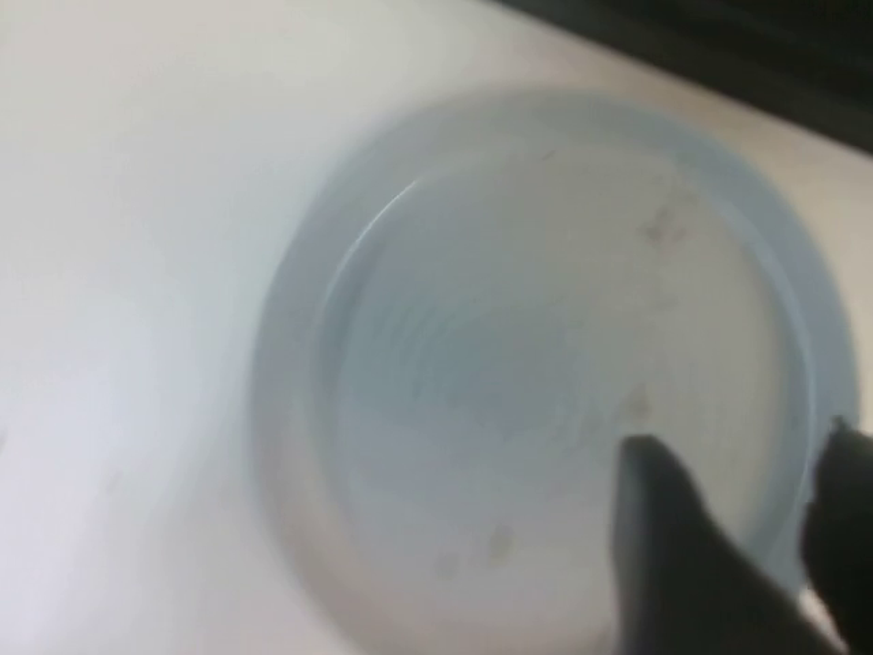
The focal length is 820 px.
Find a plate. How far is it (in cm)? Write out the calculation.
Position in the image: (546, 370)
Endpoints: (253, 372), (855, 372)
Size in pixels = 855 − 253 = 602 px
True size ≈ 19.6 cm
Distance from the camera = focal length × true size / size in pixels = 820 × 19.6 / 602 = 26.7 cm
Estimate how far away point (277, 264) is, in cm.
30.6
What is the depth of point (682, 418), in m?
0.23
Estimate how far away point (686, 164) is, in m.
0.24
